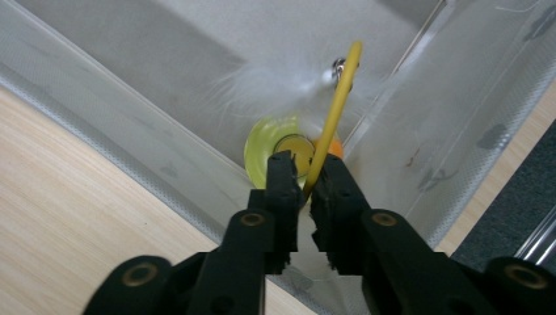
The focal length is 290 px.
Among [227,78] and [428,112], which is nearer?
[428,112]

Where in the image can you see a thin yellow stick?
(335,105)

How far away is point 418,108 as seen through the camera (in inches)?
8.19

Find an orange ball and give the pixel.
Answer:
[335,148]

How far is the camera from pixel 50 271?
32.1 cm

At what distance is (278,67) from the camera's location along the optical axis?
300 millimetres

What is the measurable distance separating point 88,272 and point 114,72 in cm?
22.5

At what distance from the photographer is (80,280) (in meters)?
0.320

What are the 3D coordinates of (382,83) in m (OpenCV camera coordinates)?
(0.110, -0.078, 0.299)

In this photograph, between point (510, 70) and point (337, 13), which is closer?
point (510, 70)

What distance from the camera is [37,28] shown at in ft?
0.992

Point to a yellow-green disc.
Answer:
[262, 145]

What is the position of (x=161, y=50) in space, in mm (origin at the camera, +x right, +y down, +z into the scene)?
(-123, -114, 302)

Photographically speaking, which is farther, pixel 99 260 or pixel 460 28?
pixel 99 260

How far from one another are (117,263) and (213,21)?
0.936 ft

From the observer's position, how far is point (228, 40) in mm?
300

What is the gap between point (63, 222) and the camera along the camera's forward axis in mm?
318

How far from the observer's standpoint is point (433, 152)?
14.8 centimetres

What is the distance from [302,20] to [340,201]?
10.57 inches

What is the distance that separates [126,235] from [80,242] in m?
0.054
